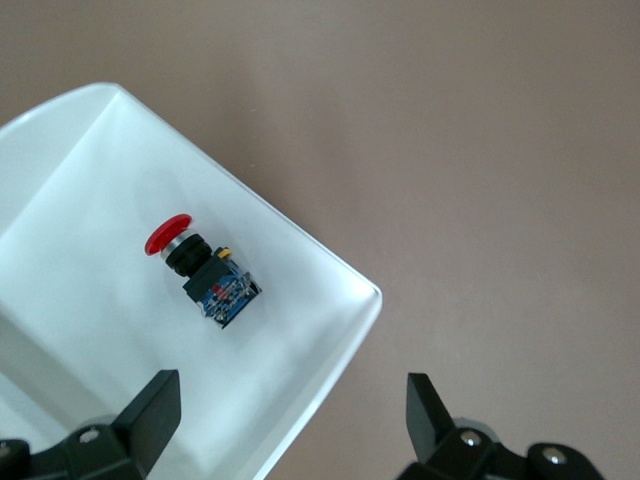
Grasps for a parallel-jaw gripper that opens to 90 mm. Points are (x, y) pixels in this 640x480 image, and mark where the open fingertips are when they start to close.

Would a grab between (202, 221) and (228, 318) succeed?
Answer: No

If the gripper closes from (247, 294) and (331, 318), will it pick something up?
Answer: No

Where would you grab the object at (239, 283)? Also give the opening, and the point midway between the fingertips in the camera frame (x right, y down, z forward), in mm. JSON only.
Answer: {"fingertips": [[182, 295], [240, 236]], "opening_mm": 59, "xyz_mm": [-79, 18, 276]}

